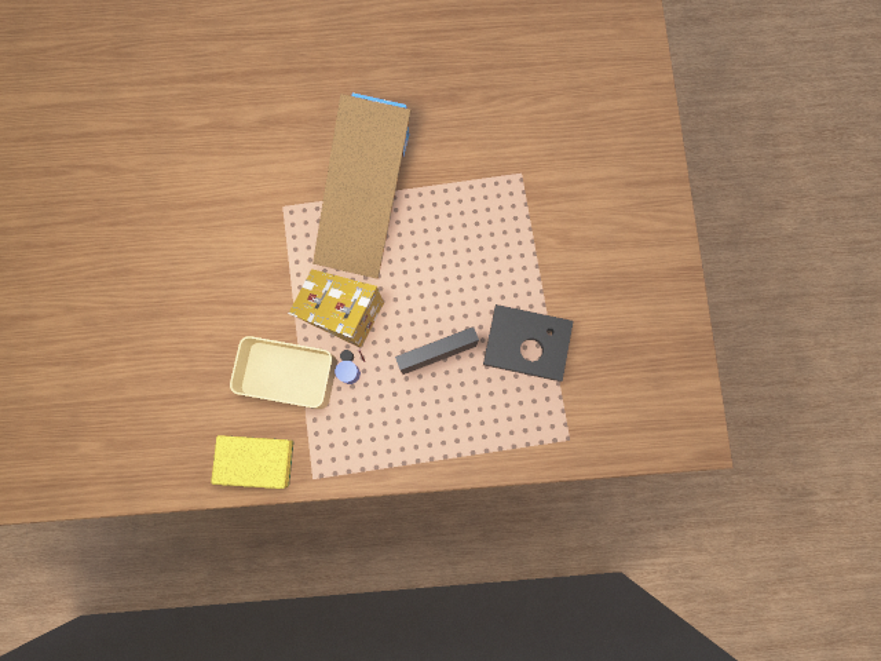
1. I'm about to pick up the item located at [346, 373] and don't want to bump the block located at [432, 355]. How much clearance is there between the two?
6.0 cm
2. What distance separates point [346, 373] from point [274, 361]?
12.4 cm
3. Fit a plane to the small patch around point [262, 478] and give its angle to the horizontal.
1 degree
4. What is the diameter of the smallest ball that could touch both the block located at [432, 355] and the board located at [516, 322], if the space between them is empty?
1.6 cm
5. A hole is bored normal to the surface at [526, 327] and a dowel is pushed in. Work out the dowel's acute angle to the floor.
90 degrees
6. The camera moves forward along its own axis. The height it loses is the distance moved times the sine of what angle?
80 degrees
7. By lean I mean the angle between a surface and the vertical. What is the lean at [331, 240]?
66 degrees
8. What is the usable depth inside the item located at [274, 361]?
4.7 cm
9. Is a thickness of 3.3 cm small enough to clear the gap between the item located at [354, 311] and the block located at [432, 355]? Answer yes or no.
Yes
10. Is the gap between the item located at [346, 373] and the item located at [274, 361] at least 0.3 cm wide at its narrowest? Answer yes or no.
Yes
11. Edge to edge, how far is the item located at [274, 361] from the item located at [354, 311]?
2.8 cm
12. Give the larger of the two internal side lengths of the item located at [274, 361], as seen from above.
13.3 cm
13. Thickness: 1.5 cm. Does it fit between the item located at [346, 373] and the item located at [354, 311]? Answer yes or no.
Yes
